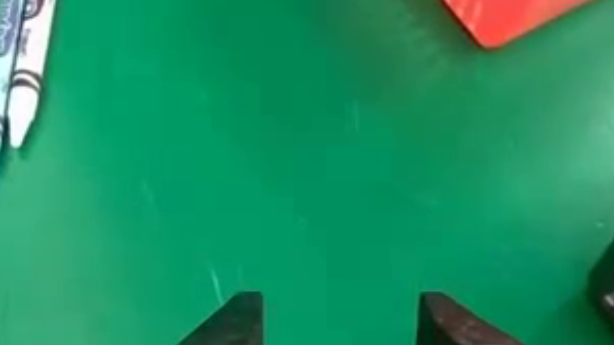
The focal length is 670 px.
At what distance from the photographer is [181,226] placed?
0.202 meters

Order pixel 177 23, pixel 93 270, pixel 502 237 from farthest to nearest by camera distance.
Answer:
pixel 177 23 > pixel 502 237 > pixel 93 270

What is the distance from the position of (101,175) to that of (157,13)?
0.064 metres

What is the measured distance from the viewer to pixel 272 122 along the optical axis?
0.222m

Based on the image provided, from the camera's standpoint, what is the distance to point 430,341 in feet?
0.312

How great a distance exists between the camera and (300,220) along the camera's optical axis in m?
0.207

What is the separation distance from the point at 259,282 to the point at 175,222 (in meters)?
0.032

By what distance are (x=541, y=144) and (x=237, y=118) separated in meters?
0.103

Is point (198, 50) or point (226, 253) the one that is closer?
point (226, 253)

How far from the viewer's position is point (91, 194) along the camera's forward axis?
0.203 metres

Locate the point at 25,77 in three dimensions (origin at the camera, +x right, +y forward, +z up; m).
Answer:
(-0.089, 0.210, 0.030)

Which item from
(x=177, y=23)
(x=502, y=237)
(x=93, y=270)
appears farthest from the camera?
(x=177, y=23)

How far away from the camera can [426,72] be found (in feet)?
0.780

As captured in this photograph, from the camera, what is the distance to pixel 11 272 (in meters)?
0.190

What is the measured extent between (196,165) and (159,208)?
1.8 cm

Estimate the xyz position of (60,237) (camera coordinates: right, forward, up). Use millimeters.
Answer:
(-73, 196, -19)

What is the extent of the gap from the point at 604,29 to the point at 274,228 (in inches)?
5.86

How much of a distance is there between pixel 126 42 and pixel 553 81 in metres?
0.150

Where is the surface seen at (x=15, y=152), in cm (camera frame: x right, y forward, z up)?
(-9.1, 20.6, 0.6)

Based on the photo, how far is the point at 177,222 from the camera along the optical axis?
20.2 centimetres

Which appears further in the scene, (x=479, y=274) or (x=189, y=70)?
(x=189, y=70)

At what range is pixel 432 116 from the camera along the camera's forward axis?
0.230 metres

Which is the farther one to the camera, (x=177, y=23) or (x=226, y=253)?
(x=177, y=23)
